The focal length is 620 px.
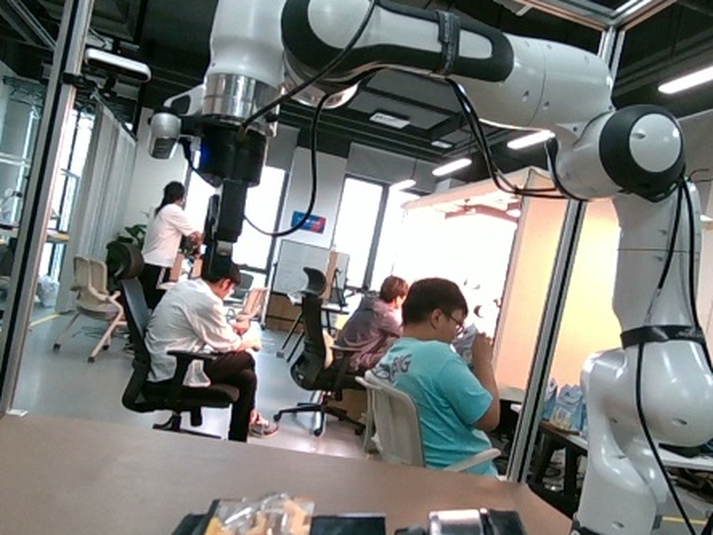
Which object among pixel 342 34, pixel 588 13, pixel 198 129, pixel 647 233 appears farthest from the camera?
pixel 588 13

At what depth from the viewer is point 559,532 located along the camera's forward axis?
1194 mm

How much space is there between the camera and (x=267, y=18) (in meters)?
0.685

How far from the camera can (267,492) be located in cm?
114.3

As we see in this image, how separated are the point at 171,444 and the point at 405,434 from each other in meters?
0.854

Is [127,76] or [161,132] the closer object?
[161,132]

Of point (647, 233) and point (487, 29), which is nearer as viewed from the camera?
point (487, 29)

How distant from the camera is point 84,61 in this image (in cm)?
129.1

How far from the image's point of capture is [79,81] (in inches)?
50.69

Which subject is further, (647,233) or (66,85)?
(66,85)

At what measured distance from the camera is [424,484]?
1.361 meters

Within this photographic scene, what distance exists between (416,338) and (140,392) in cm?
163.1

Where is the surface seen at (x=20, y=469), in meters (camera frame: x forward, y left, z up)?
(1.036, 0.555, -0.335)

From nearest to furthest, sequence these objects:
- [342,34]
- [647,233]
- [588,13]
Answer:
1. [342,34]
2. [647,233]
3. [588,13]

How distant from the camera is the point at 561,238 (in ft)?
4.984

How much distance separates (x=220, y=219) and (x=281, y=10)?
23.2cm

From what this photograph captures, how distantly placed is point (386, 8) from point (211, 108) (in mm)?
212

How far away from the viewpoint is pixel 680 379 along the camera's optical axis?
0.745m

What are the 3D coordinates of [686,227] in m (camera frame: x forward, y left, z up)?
(0.767, -0.419, 0.051)

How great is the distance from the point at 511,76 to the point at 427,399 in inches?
57.46

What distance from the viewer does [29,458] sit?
1.090 m

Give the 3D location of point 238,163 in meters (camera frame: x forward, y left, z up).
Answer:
(0.693, 0.127, 0.113)

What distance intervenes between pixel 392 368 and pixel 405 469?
0.720 meters
